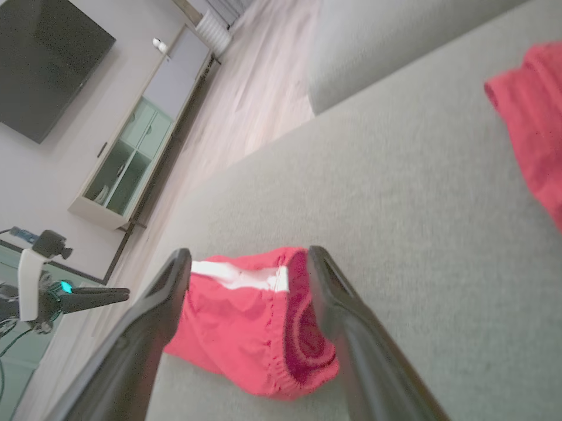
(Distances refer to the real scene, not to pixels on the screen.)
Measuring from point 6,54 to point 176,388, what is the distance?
107.98 inches

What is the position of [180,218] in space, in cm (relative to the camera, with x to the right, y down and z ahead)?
(-23.0, 1.9, 63.8)

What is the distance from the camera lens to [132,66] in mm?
2714

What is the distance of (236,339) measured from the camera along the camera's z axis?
0.871 feet

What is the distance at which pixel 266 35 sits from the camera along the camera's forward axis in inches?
94.46

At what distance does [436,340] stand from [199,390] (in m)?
0.268

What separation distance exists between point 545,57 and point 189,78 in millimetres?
2956

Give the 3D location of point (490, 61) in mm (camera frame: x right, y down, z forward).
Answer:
(183, -131, 279)

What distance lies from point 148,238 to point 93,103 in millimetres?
1369

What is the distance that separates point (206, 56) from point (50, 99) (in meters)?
1.526

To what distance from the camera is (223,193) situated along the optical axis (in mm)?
532

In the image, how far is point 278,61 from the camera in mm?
1871

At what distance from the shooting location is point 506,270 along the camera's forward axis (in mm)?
183

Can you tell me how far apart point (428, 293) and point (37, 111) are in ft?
8.835

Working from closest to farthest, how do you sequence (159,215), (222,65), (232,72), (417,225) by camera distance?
(417,225) < (159,215) < (232,72) < (222,65)

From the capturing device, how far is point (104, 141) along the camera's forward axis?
2.365m

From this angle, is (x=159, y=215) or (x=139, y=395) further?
(x=159, y=215)

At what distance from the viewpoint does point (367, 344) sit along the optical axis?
0.069m

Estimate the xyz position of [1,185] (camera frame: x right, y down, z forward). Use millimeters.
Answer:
(-1947, -186, 1764)

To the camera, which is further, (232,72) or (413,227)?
(232,72)

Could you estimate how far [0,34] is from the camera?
185.5cm

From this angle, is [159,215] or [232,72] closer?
[159,215]

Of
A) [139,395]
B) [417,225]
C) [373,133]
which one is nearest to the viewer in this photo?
[139,395]
